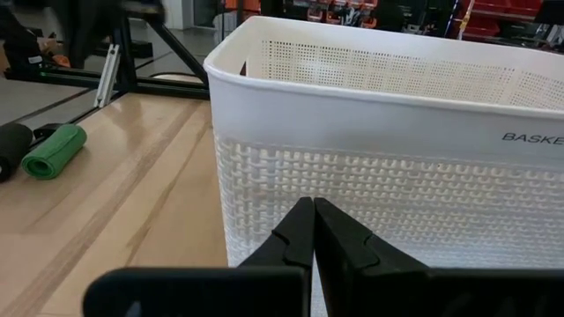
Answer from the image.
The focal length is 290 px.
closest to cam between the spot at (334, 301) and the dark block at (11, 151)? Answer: the spot at (334, 301)
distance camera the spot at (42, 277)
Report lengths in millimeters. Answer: 248 millimetres
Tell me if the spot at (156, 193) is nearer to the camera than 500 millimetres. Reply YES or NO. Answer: YES
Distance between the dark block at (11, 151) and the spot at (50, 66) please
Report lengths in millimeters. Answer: 427 millimetres
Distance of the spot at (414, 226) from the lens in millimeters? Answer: 120 millimetres
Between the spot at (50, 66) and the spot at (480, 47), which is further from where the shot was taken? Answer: the spot at (50, 66)
